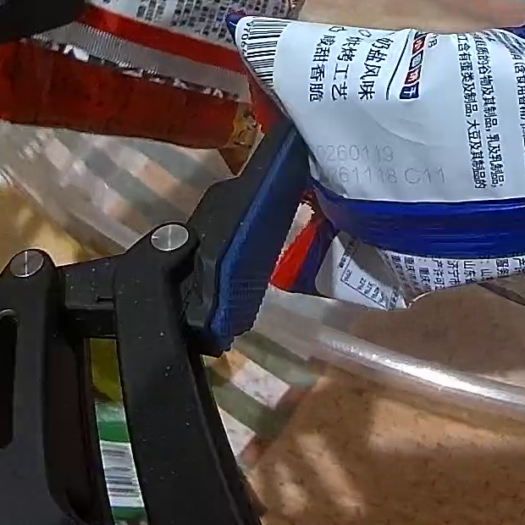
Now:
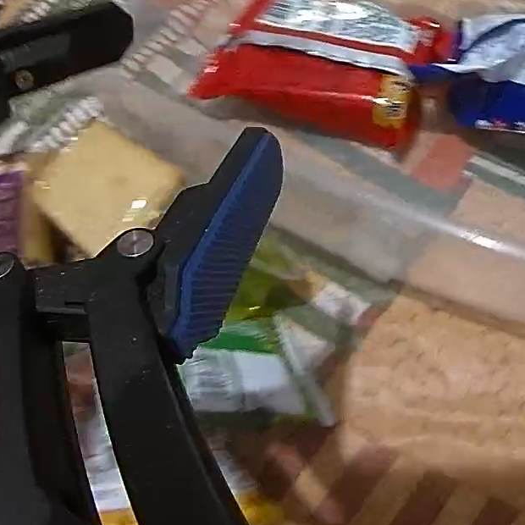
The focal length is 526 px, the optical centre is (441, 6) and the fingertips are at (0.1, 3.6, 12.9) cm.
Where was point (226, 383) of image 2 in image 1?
[133, 479]
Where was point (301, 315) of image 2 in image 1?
[222, 396]
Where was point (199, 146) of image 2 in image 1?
[119, 205]
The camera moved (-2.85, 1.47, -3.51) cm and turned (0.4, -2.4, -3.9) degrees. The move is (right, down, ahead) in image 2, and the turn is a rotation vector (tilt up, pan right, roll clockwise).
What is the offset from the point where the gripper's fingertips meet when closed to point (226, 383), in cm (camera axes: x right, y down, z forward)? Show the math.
In image 1: (133, 479)
Lens distortion: too large to triangulate
Depth by eye ≈ 12.4 cm
Right of the camera ≈ -6.8 cm
Down from the camera ≈ 11.9 cm
From the fingertips = (right, down, depth) − fingertips = (-6.8, 11.9, 12.4) − (0.1, 3.6, 12.9) = (-6.9, 8.3, -0.5) cm
If I closed now, would that point be between the fingertips? no
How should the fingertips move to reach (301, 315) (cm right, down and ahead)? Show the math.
In image 1: (222, 396)
Lens distortion: too large to triangulate
Depth by eye ≈ 17.8 cm
Right of the camera ≈ -5.6 cm
Down from the camera ≈ 12.3 cm
From the fingertips = (right, down, depth) − fingertips = (-5.6, 12.3, 17.8) − (0.1, 3.6, 12.9) = (-5.7, 8.7, 4.9) cm
If I closed now, would that point be between the fingertips? no
